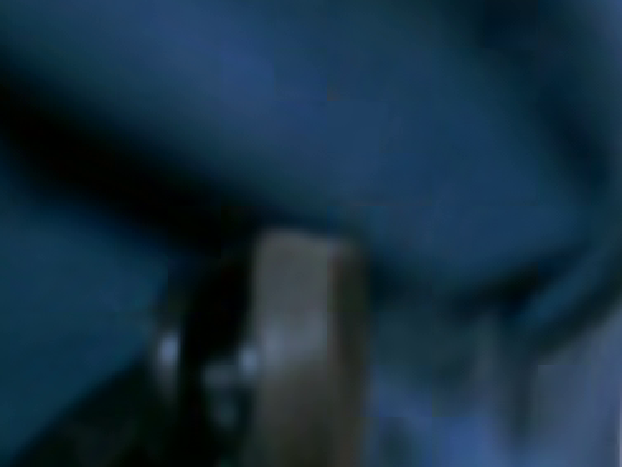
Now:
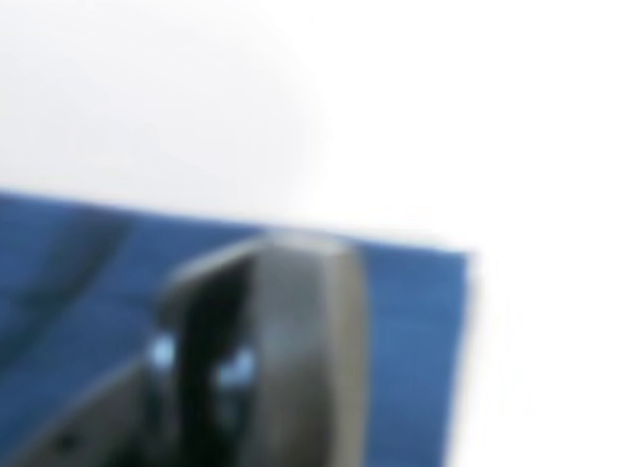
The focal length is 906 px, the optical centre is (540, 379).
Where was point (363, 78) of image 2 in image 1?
out of view
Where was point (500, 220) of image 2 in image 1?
out of view
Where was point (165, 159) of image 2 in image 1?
out of view
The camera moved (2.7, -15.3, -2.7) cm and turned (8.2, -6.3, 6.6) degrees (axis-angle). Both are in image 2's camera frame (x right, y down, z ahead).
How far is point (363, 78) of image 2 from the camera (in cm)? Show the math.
Match in image 1: out of view, so can't triangulate
Depth ≈ 18.0 cm
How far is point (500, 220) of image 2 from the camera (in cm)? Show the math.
Match in image 1: out of view, so can't triangulate
Depth ≈ 18.8 cm
